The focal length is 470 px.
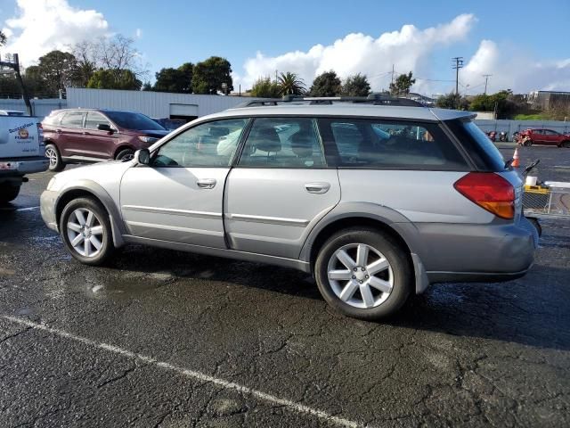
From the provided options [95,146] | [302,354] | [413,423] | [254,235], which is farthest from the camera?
[95,146]

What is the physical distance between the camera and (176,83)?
75.2m

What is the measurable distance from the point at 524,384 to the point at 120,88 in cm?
6062

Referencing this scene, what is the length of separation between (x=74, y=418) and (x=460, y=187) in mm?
2836

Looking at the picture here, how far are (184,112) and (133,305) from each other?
4502 centimetres

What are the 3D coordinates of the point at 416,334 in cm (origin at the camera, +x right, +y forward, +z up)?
(98, 353, -90)

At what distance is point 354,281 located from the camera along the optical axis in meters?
3.71

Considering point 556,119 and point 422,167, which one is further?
point 556,119

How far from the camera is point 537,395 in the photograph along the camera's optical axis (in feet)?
9.05

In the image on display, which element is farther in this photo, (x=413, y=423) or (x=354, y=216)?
(x=354, y=216)

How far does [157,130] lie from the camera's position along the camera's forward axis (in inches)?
470

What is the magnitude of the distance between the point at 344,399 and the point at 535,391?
1.15 m

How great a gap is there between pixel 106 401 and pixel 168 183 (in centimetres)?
219

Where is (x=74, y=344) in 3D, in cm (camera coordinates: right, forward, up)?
(-148, 331, -91)

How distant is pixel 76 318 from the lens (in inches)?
147

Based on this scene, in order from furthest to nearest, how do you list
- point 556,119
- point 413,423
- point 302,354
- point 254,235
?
1. point 556,119
2. point 254,235
3. point 302,354
4. point 413,423

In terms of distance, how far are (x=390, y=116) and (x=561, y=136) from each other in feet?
137

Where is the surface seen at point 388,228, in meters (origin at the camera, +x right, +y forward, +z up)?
(0.79, 3.62, -0.11)

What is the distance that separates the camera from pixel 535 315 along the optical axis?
155 inches

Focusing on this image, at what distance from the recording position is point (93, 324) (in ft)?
11.9

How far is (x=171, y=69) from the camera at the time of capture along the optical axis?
244ft

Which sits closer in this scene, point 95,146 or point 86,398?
point 86,398

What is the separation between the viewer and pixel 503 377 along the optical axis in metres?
2.96
